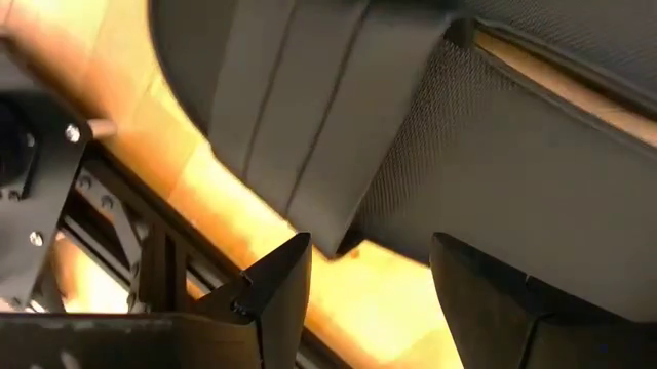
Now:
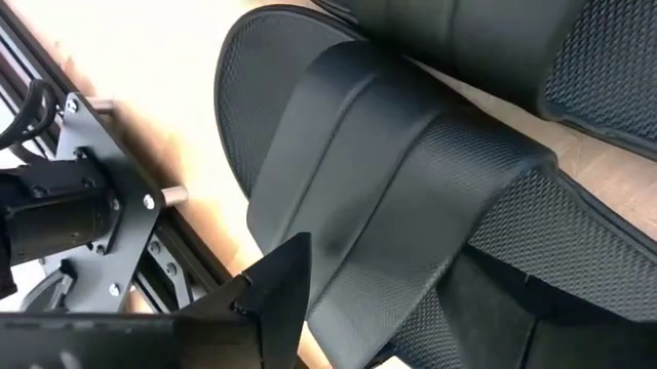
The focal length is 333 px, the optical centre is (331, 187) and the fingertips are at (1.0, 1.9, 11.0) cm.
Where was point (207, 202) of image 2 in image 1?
[140, 133]
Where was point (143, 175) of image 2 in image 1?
[62, 104]
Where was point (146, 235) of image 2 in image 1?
[72, 172]
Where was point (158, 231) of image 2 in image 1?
[87, 165]
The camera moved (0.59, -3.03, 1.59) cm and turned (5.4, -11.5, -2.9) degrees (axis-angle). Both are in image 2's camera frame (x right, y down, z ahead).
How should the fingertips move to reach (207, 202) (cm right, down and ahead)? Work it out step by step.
Same point in image 1: (140, 133)
Lens distortion: small
With the camera's turn undone = (140, 133) rotated by (-5.4, 11.5, 2.9) degrees = (224, 161)
Shift in y = 161 - 202 = -41 px
Pixels from centre = 161 - 187 = -26 px
Depth = (focal length × move down - pixels from centre × move ahead) / shift = (333 × (-3.03) - (-26) × 1.59) / (-41) = (-1008.99 - (-41.34)) / (-41) = -967.65 / (-41) = 23.6 cm
Right of the camera = (x - centre x) × depth / focal length = (207 - 331) × 23.6 / 333 = -8.8 cm
Down from the camera = (y - centre y) × depth / focal length = (202 - 187) × 23.6 / 333 = 1.1 cm
From the fingertips = (right, down, depth) - fingertips = (-8.8, 1.1, 23.6) - (1.0, 1.9, 11.0) = (-9.8, -0.8, 12.6) cm
Between the fingers? no
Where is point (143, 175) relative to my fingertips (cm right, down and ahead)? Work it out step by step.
Same point in image 1: (62, 104)
Lens distortion: small
With the camera's turn undone = (62, 104) rotated by (-5.4, 11.5, 2.9) degrees = (165, 135)
Shift in y = 135 - 175 = -40 px
Pixels from centre = 135 - 187 = -52 px
Depth = (focal length × move down - pixels from centre × move ahead) / shift = (333 × (-3.03) - (-52) × 1.59) / (-40) = (-1008.99 - (-82.68)) / (-40) = -926.31 / (-40) = 23.2 cm
Right of the camera = (x - centre x) × depth / focal length = (143 - 331) × 23.2 / 333 = -13.1 cm
Down from the camera = (y - centre y) × depth / focal length = (175 - 187) × 23.2 / 333 = -0.8 cm
From the fingertips = (right, down, depth) - fingertips = (-13.1, -0.8, 23.2) - (1.0, 1.9, 11.0) = (-14.1, -2.7, 12.2) cm
Between the fingers? no
